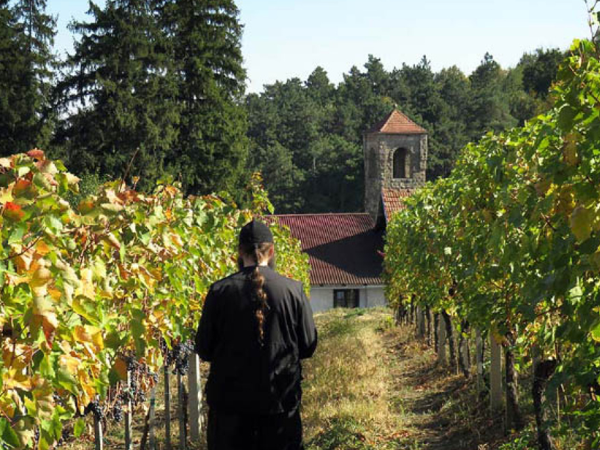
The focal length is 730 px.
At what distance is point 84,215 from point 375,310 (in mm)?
27502

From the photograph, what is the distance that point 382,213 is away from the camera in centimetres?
3341

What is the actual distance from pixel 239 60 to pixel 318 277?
11.5 m

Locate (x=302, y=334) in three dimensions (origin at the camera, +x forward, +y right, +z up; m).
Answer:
(3.86, 0.01, -0.58)

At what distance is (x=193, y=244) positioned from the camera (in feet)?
20.8

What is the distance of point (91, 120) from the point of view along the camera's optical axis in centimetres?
2970

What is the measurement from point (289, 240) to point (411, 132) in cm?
1755

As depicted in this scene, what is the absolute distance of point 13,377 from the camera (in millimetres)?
2518

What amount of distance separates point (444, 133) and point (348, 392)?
4976cm

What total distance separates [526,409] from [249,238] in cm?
573

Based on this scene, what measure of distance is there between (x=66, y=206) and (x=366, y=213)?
33213 mm

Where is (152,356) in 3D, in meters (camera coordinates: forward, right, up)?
(4.79, -0.97, -0.86)

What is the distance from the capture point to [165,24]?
3348 cm

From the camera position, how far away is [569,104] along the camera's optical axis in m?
2.92

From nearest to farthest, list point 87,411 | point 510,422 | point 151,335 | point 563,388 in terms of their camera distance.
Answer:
point 563,388 → point 151,335 → point 87,411 → point 510,422

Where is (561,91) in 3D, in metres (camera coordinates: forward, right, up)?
(3.47, 1.21, 0.62)

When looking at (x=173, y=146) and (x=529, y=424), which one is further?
(x=173, y=146)

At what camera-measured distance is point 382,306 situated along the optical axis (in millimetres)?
32034

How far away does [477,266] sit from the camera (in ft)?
21.1

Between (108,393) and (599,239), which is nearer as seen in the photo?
(599,239)

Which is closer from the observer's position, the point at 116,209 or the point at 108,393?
the point at 116,209

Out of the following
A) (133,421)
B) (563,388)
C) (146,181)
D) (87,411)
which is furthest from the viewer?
(146,181)

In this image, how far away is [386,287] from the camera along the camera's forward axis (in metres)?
25.2
